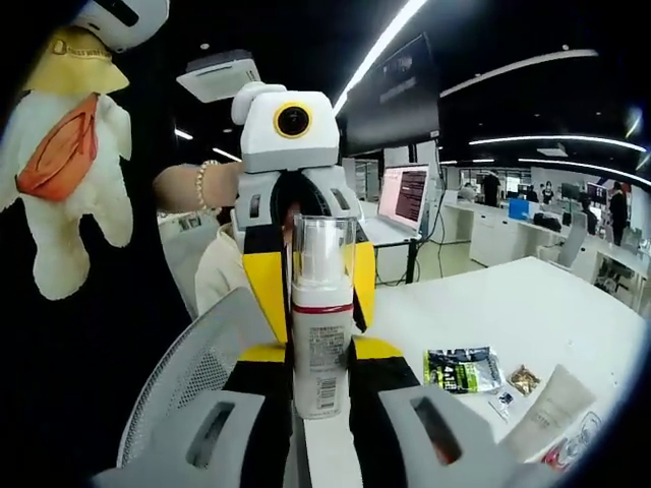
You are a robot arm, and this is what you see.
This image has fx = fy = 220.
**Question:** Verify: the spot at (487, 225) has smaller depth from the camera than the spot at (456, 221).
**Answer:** yes

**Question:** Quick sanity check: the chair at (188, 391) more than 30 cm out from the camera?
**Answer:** no

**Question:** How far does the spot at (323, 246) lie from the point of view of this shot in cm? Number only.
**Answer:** 8.9

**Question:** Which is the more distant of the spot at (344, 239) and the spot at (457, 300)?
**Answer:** spot at (457, 300)

